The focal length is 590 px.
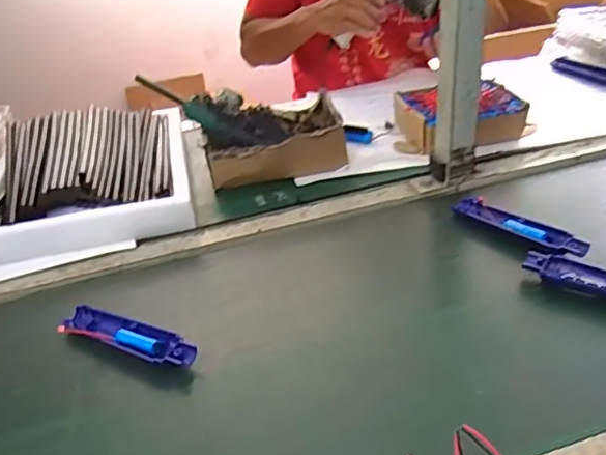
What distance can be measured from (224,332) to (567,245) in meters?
0.40

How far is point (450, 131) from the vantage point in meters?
0.79

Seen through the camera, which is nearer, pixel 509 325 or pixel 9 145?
pixel 509 325

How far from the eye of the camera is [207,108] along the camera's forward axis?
880 mm

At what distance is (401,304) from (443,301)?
5.4 centimetres

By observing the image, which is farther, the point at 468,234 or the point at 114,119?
the point at 114,119

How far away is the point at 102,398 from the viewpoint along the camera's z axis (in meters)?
0.55

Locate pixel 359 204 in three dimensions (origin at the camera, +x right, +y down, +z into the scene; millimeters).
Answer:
(77, -31, 795)

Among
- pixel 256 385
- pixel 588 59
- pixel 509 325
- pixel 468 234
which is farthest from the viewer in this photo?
pixel 588 59

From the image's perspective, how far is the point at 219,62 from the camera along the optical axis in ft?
8.31

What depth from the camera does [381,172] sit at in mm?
864

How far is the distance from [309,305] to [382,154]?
340 millimetres

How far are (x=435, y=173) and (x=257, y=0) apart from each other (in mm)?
678

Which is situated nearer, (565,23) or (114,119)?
(114,119)

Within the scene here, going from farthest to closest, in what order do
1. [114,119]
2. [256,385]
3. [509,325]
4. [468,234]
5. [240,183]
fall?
1. [114,119]
2. [240,183]
3. [468,234]
4. [509,325]
5. [256,385]

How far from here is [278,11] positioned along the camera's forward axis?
50.52 inches

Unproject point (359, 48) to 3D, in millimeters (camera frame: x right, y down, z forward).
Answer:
(123, -387, 1283)

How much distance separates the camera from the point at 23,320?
68.8cm

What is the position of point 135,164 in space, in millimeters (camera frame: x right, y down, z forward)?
(-250, -94, 873)

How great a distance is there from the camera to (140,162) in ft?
2.88

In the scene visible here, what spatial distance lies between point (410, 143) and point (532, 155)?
18.0 centimetres

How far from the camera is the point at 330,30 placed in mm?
1122

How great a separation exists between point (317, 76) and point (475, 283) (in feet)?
2.47
